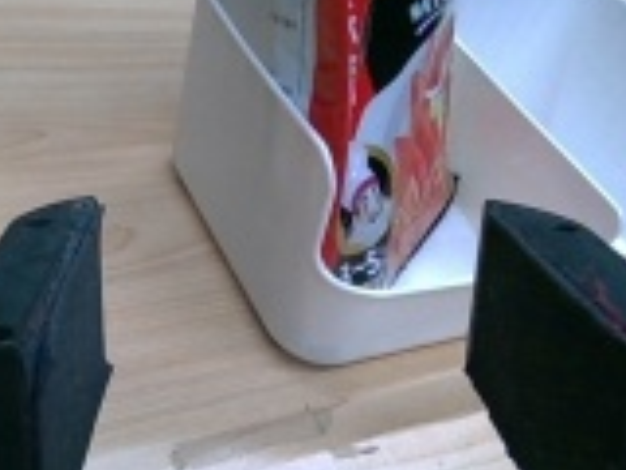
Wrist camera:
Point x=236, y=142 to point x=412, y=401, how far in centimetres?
11.5 centimetres
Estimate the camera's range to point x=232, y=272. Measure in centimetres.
33.6 centimetres
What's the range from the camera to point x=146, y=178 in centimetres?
35.7 centimetres
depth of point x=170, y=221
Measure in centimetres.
34.4 centimetres
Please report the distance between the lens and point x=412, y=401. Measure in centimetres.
32.1 centimetres
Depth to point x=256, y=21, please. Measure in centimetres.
34.1 centimetres
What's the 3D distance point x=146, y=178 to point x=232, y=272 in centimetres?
5.9 centimetres
